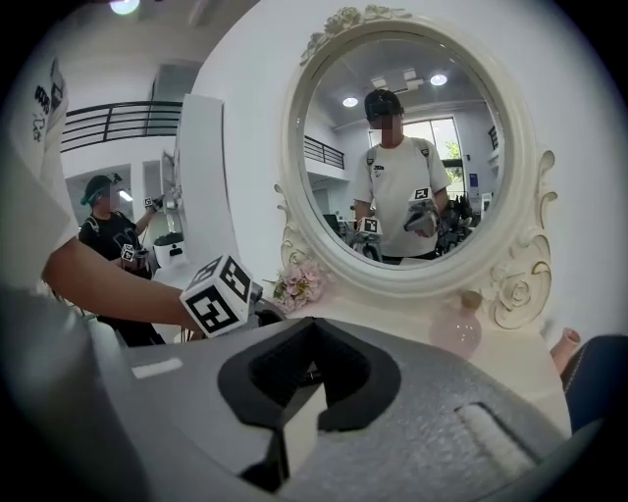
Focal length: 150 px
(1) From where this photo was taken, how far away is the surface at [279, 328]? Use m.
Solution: approximately 0.08 meters
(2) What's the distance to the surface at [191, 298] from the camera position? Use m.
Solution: approximately 0.13 meters
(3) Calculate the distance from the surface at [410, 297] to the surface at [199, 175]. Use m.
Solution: approximately 1.03 meters
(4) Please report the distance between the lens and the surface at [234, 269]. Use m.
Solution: approximately 0.18 meters
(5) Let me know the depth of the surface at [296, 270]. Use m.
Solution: approximately 0.36 meters
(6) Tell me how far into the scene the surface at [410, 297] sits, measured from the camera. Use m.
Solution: approximately 0.25 meters
